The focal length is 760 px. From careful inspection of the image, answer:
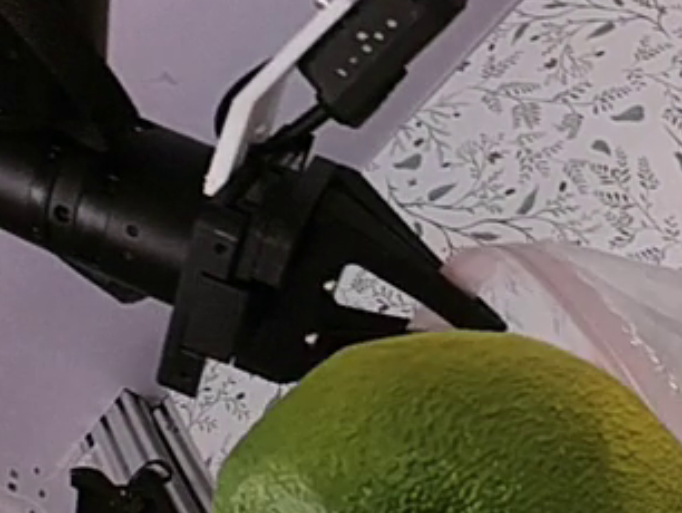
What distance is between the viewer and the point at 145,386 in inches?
33.26

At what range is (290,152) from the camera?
0.242m

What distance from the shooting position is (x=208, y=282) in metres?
0.213

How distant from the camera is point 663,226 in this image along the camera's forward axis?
0.541 meters

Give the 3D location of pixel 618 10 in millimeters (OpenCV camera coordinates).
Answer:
(268, -240, 678)

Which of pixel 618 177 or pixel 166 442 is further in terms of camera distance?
pixel 166 442

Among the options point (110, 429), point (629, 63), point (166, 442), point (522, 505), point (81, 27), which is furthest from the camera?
point (110, 429)

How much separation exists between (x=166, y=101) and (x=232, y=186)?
51.4 centimetres

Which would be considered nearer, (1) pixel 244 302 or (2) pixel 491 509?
(2) pixel 491 509

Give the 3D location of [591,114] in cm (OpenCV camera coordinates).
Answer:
(22.1, -12.4, 63.6)

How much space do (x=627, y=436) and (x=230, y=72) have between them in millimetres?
688

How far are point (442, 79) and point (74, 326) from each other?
471 millimetres

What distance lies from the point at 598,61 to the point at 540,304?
507 mm

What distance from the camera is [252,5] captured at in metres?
0.700

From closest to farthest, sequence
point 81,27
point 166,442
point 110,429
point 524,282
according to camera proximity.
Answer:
point 81,27
point 524,282
point 166,442
point 110,429

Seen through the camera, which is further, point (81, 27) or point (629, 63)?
point (629, 63)

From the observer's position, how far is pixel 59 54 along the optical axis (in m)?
0.198

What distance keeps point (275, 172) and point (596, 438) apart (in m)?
0.169

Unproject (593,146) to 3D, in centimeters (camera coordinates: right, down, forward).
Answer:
(21.6, -9.3, 61.9)

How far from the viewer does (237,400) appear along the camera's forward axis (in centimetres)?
72.2

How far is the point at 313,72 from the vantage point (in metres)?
0.217

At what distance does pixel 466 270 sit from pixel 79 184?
130mm

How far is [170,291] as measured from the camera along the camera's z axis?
244mm
